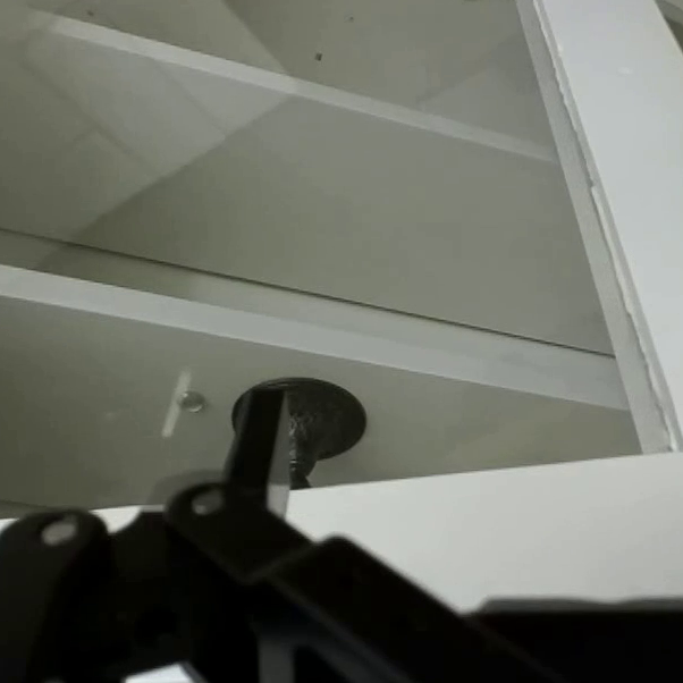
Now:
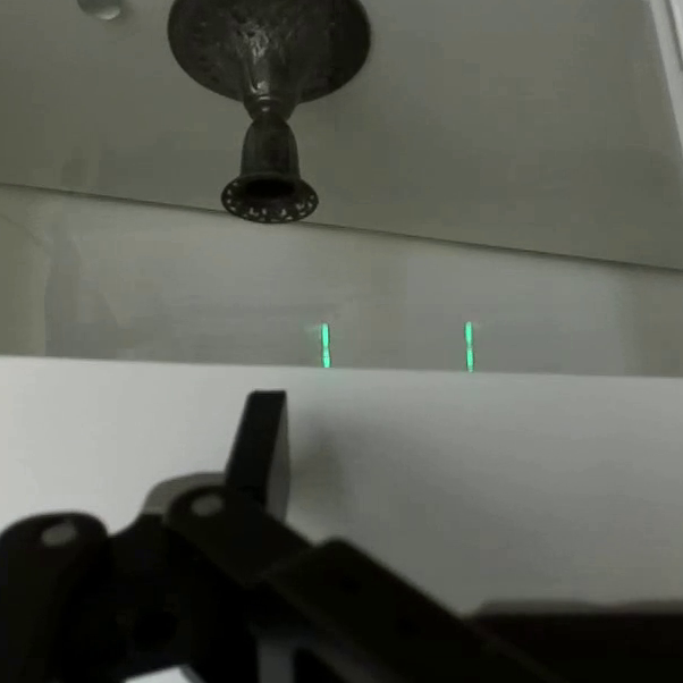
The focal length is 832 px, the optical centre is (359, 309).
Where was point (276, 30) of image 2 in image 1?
[301, 418]
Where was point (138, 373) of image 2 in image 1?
hidden
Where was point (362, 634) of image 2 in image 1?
on the gripper
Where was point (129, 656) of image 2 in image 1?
on the gripper
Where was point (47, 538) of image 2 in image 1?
on the gripper
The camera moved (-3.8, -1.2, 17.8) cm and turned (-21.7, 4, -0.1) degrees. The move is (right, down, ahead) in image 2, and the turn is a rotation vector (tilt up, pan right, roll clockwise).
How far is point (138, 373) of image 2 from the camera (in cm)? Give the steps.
Match in image 1: hidden, so can't triangulate
Estimated depth: about 17.1 cm
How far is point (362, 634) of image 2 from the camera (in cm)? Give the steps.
Match in image 1: it moves with the camera, so can't triangulate
Estimated depth: about 8.3 cm
